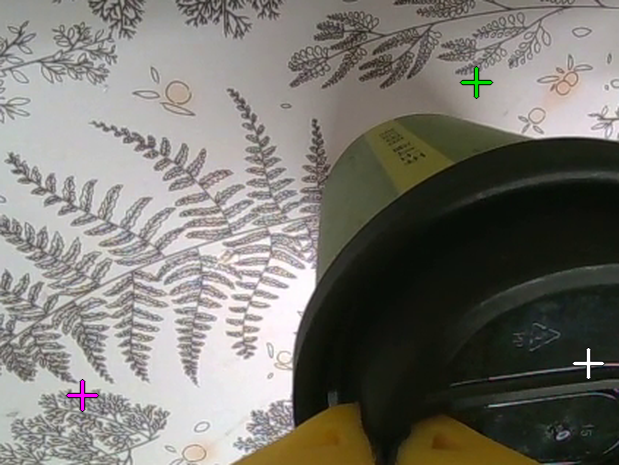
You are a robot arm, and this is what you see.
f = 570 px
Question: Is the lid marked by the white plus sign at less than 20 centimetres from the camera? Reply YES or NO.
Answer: YES

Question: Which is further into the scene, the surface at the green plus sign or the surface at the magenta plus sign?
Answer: the surface at the magenta plus sign

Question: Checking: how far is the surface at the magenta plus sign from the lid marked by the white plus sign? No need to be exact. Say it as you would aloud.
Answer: nineteen centimetres

